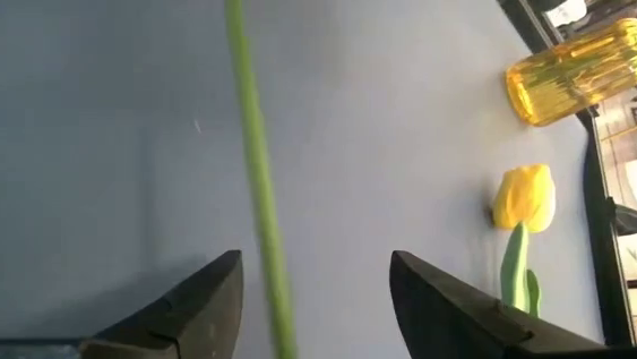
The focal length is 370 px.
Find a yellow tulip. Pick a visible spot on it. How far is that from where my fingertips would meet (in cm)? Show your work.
Where the fingertips would meet: pixel (319, 267), depth ≈ 10.9 cm
Yellow tulip: pixel (525, 194), depth ≈ 23.4 cm
Ahead = object depth - fingertip depth = 23.4 - 10.9 = 12.5 cm
Right of the fingertips ≈ 14.6 cm
Down from the fingertips ≈ -2.5 cm
Total distance = √(ahead² + right² + down²) = √(12.5² + 14.6² + (-2.5)²) = 19.4 cm
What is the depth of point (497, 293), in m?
0.234
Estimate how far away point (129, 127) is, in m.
0.113
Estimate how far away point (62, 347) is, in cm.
3.4
